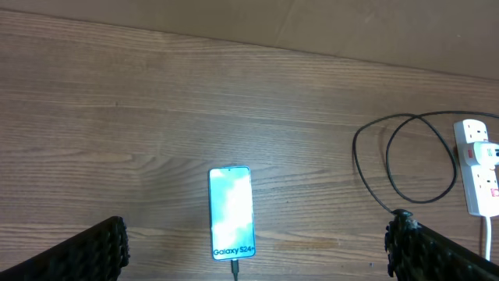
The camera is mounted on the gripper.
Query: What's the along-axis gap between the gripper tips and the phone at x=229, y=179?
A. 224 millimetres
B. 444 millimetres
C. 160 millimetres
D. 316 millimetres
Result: D
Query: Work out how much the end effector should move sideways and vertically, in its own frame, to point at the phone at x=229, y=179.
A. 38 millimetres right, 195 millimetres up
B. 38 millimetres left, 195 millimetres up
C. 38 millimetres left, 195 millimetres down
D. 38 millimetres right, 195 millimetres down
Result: C
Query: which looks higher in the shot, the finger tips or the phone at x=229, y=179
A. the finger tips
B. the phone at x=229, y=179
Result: B
